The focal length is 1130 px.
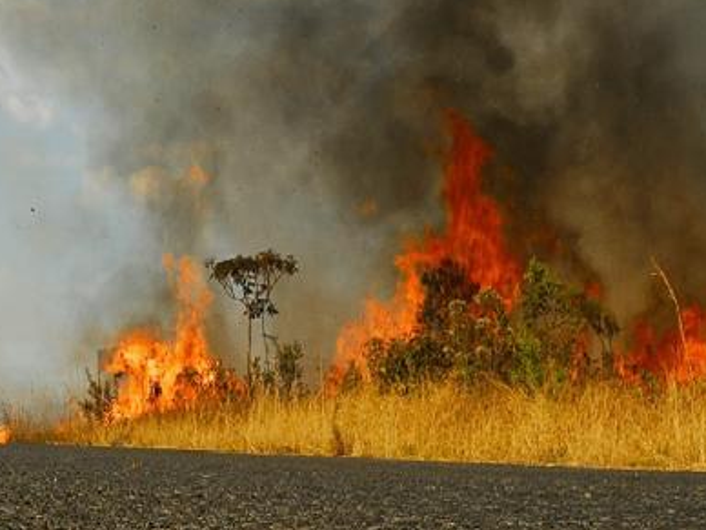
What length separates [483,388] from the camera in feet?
40.0

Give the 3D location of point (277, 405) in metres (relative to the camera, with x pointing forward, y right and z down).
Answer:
(13.70, -0.92, 1.70)

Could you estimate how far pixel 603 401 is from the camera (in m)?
10.5

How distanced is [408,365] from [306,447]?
753 cm

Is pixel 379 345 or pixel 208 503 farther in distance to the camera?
pixel 379 345

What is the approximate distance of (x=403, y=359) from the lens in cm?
2216

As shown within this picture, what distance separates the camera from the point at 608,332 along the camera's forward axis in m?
41.2

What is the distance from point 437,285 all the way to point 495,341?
17.9m

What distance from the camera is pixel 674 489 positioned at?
624 centimetres

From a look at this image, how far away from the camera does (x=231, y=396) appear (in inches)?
613

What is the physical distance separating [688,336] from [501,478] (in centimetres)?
409

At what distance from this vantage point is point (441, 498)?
5.50m

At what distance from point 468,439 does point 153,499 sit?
6.26 m

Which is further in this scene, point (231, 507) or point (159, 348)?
point (159, 348)

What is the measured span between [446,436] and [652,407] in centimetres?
215

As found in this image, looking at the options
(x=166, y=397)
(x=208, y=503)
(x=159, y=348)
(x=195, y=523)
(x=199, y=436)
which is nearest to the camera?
(x=195, y=523)

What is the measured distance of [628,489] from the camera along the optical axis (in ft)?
20.3

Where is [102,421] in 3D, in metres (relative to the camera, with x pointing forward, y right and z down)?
(18.72, -4.18, 2.62)

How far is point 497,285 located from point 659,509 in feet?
103

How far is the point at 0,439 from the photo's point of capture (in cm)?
1995

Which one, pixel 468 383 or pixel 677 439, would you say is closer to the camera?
pixel 677 439

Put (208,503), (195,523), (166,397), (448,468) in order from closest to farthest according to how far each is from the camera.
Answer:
1. (195,523)
2. (208,503)
3. (448,468)
4. (166,397)

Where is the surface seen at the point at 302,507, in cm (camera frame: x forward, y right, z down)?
(497, -22, 107)
